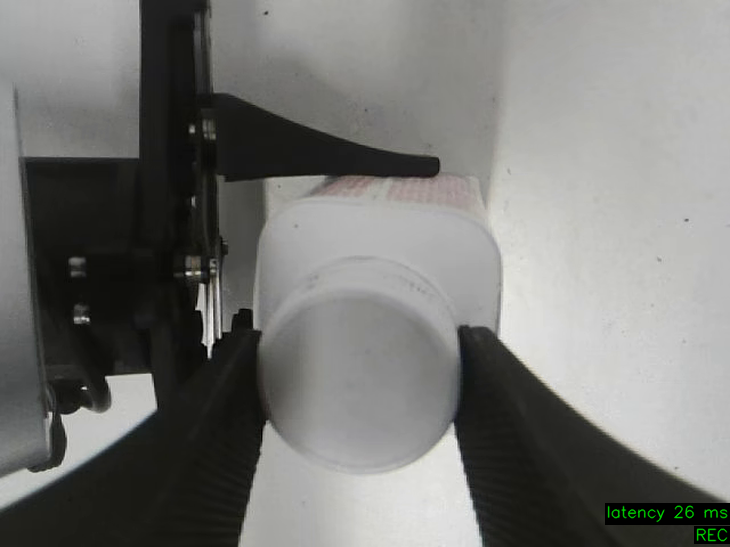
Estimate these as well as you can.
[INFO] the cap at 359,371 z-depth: 98 mm
